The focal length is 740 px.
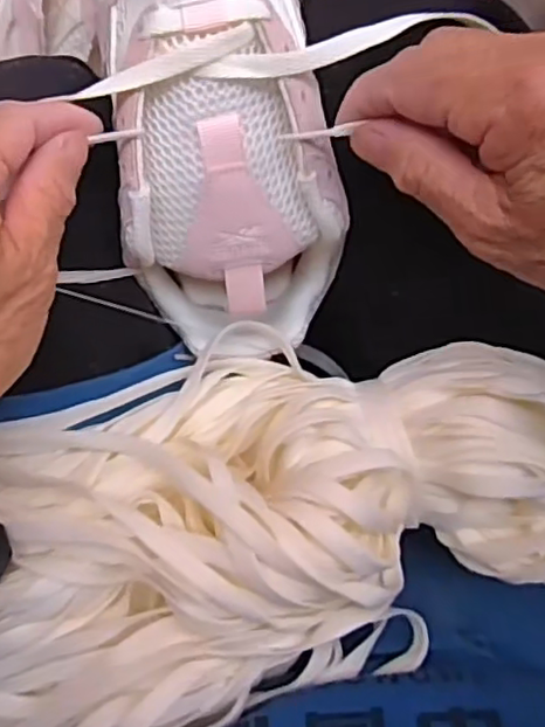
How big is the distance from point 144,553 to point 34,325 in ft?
0.325

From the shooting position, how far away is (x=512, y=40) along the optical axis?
21.5 cm

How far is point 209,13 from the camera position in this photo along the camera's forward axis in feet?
0.796

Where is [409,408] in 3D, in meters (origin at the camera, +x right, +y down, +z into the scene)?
(0.053, 0.016, 0.298)

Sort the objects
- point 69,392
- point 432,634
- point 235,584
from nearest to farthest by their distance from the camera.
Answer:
1. point 235,584
2. point 69,392
3. point 432,634

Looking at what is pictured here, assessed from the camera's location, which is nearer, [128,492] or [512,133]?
[512,133]

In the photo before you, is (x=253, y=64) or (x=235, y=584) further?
(x=235, y=584)

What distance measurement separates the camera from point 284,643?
29.0 centimetres

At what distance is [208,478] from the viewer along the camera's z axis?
0.283 metres

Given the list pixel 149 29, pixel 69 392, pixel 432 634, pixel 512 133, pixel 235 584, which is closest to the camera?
pixel 512 133

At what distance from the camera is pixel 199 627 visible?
0.283 meters

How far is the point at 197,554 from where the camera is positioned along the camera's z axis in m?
0.276

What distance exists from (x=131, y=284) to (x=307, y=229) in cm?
8.1

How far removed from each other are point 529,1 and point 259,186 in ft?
0.944

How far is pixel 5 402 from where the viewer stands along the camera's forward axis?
0.288m

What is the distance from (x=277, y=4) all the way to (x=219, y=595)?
0.218 meters

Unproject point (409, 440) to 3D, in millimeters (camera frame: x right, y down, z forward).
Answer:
(52, 28, 296)

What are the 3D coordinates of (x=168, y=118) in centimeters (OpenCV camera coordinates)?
(-3.8, -8.9, 25.7)

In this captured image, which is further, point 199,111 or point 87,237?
point 87,237

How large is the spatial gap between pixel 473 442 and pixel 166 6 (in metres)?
0.194

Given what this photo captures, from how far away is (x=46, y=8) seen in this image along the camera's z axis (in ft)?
1.165

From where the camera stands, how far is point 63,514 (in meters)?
0.292

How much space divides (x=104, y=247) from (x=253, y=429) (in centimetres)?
9.7
